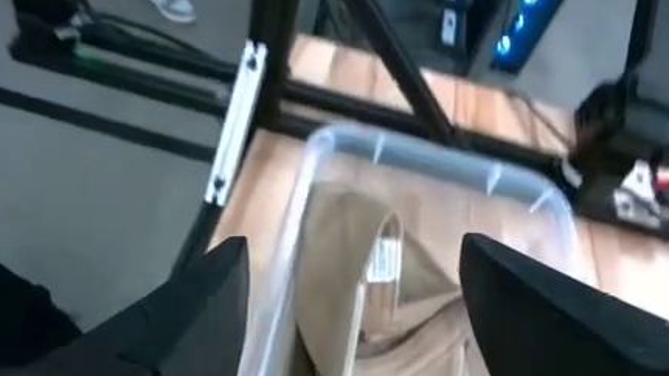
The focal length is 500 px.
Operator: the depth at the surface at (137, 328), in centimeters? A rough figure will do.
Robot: 7cm.
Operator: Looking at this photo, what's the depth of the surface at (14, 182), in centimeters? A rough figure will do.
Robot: 139cm.
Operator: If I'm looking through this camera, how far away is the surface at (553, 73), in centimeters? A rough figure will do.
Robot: 233cm.
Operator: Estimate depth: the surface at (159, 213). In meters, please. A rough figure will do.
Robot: 1.43m.
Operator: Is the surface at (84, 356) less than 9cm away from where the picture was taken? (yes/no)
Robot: Yes.
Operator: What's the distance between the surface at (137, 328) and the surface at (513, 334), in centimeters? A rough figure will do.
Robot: 6cm.
